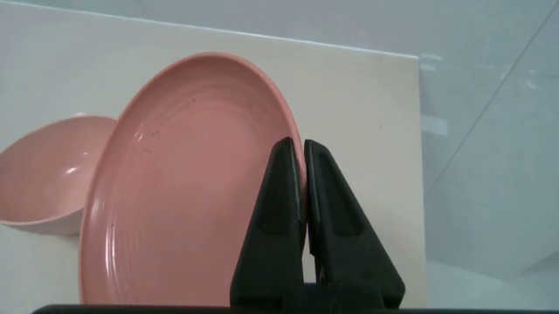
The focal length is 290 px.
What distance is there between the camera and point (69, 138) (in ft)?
1.149

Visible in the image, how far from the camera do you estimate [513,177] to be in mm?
694

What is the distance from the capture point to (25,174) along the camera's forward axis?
1.060 feet

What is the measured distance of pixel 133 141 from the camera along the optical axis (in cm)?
19.7

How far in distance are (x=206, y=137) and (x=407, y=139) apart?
38.0 centimetres

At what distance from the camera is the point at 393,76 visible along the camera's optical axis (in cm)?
54.7

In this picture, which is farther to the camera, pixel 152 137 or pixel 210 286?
pixel 152 137

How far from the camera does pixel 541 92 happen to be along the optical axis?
0.526 meters

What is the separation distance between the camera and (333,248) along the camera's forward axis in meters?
0.077

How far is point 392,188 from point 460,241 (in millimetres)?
777

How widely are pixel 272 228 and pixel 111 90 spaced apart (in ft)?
1.915

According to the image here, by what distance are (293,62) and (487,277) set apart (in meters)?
1.162

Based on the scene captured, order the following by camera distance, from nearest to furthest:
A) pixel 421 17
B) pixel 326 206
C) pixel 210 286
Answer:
1. pixel 326 206
2. pixel 210 286
3. pixel 421 17

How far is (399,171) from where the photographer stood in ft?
1.349

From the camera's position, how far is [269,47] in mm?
606

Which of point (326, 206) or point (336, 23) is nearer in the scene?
point (326, 206)

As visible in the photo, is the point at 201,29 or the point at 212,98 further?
the point at 201,29

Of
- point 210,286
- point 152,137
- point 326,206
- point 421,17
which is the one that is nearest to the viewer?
point 326,206

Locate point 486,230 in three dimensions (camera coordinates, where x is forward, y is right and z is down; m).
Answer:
(0.876, 0.654, 0.239)

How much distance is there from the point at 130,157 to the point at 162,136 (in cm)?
3.0

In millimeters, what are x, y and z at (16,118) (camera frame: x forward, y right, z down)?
(494, -455, -64)

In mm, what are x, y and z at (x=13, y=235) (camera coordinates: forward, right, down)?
(333, -310, 96)

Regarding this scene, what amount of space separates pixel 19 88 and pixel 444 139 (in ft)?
3.026
